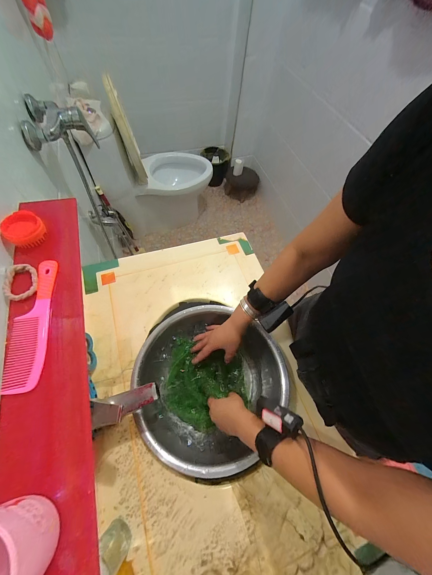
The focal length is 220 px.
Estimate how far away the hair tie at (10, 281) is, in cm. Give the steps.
Endpoints: (19, 264), (19, 301)
True span ≈ 5.8 cm
Span in pixels = 301 - 264 = 37 px
Depth = focal length × true span / span in pixels = 220 × 5.8 / 37 = 34.5 cm
